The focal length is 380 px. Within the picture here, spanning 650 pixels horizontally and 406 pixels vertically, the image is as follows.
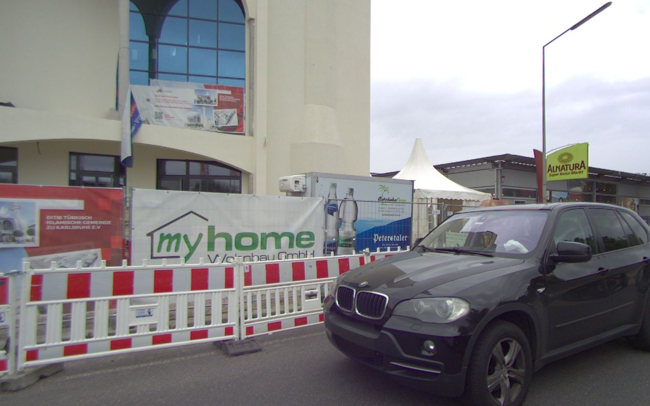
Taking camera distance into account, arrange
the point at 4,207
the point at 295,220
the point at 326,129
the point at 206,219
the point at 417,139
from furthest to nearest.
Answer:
the point at 417,139
the point at 326,129
the point at 295,220
the point at 206,219
the point at 4,207

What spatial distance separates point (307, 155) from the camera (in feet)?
51.1

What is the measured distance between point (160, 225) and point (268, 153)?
957 cm

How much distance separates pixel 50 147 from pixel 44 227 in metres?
9.19

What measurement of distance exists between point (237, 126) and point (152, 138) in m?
3.26

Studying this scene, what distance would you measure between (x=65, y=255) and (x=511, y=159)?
2286 centimetres

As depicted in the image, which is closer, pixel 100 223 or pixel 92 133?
pixel 100 223

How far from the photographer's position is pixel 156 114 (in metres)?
14.3

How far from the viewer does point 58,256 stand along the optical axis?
5.31 meters

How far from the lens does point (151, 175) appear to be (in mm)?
14182

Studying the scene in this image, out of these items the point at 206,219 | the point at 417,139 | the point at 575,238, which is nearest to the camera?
the point at 575,238

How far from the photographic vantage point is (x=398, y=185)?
399 inches

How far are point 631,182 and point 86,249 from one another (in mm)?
39343

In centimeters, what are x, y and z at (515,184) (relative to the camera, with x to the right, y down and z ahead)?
(1168, -108, 2301)

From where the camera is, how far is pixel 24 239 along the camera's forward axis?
5134mm

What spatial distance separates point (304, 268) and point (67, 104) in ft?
39.0

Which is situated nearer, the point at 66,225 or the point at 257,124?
the point at 66,225

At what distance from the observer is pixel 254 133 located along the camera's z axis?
46.6 feet

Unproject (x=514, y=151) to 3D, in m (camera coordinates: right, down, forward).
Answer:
(10.25, -2.65, 20.41)

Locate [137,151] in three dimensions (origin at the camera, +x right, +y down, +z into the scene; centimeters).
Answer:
(-678, -177, 1398)

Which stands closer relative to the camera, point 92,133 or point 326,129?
point 92,133

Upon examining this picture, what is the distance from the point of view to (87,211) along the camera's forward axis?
18.1ft

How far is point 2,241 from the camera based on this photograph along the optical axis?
5051 mm
